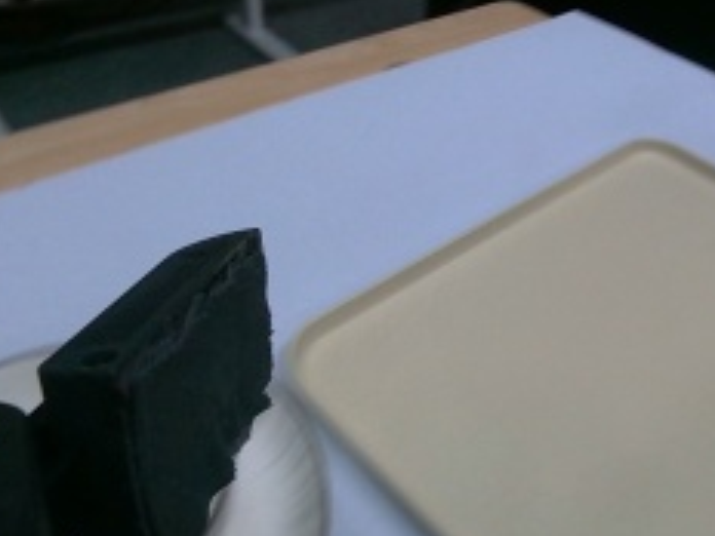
Which is at less depth: pixel (627, 38) or pixel (50, 10)?
=> Pixel (627, 38).
pixel (260, 451) further than 24 cm from cam
Answer yes or no.
=> Yes.
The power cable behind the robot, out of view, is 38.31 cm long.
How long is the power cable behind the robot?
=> 38.31 cm long
Which sits closer to the camera, the tray seen at (614, 371) or pixel (346, 60), in this frame?
=> The tray seen at (614, 371).
Now find how far the tray seen at (614, 371) is from pixel (50, 10).
=> Approximately 217.0 cm.
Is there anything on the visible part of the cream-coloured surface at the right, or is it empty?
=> The part of it that can be seen is empty.
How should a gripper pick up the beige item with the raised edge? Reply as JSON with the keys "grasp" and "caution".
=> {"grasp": "hold it by the raised rim", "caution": "keep it level while lifting"}
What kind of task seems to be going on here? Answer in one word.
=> Manipulation
